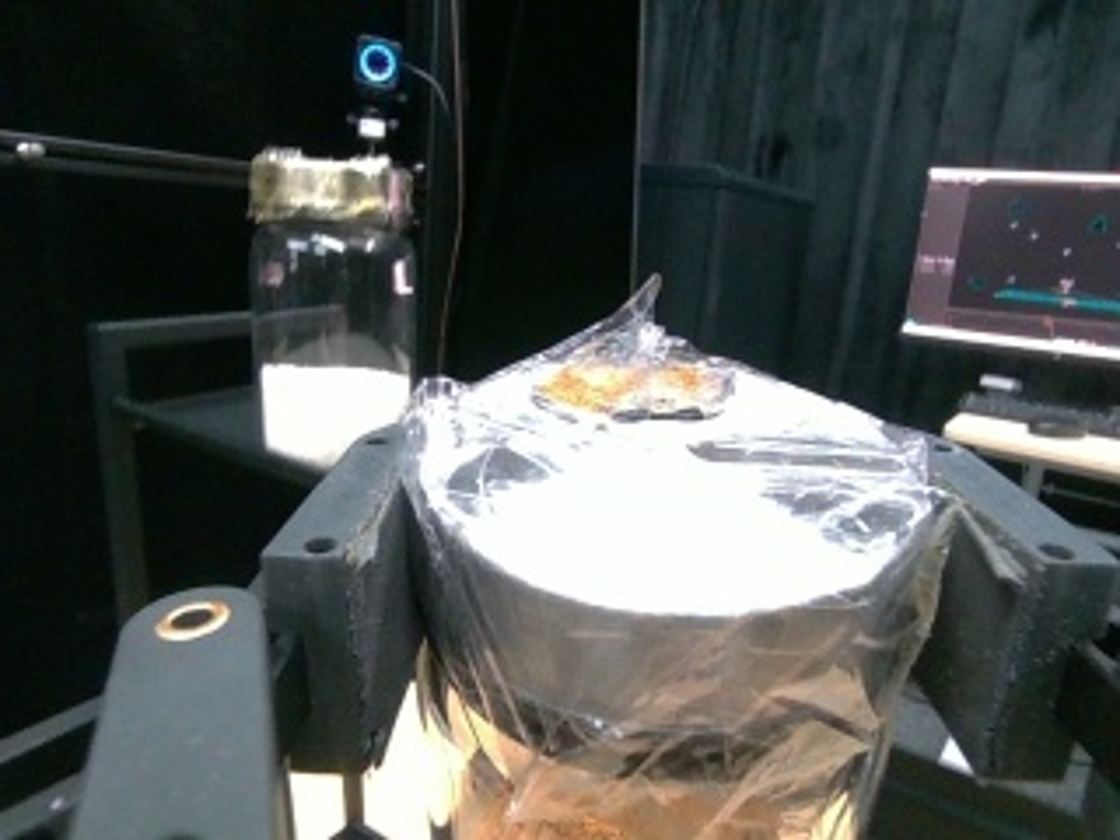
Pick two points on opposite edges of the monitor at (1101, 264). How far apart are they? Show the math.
Physical span ≈ 37.7 cm
Edges: (1098, 358), (1105, 173)
Span in the image = √((1105 - 1098)² + (358 - 173)²) = 185 px
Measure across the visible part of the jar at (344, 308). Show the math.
Physical span ≈ 5.3 cm
Edges: (253, 308), (414, 308)
Span in the image = 414 - 253 = 161 px
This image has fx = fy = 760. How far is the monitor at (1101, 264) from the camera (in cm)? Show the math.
Distance = focal length · physical span / span in the image = 760 · 37.7 / 185 = 154.9 cm
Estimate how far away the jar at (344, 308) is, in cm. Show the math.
Distance = focal length · physical span / span in the image = 760 · 5.3 / 161 = 25.0 cm
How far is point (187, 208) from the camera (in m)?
1.128
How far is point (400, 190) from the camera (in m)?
0.264
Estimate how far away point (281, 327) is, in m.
0.252
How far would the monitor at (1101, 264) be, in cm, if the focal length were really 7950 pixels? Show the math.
Distance = focal length · physical span / span in the image = 7950 · 37.7 / 185 = 1620.1 cm
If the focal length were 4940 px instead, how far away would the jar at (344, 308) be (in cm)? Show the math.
Distance = focal length · physical span / span in the image = 4940 · 5.3 / 161 = 162.6 cm
